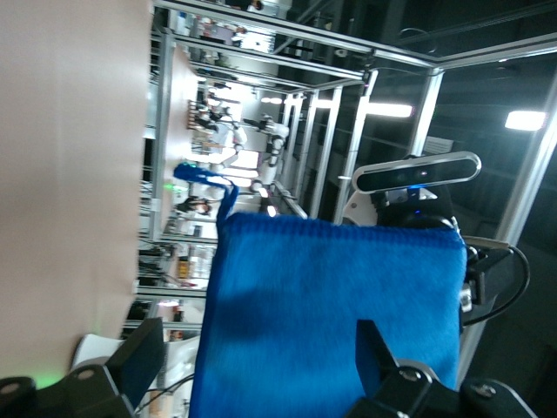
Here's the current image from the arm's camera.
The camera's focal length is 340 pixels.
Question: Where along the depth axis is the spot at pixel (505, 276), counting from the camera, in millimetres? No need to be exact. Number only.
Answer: 325

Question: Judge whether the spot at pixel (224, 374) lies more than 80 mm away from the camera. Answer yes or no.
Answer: Yes

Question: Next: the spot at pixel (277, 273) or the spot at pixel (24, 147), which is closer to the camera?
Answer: spot at pixel (277, 273)

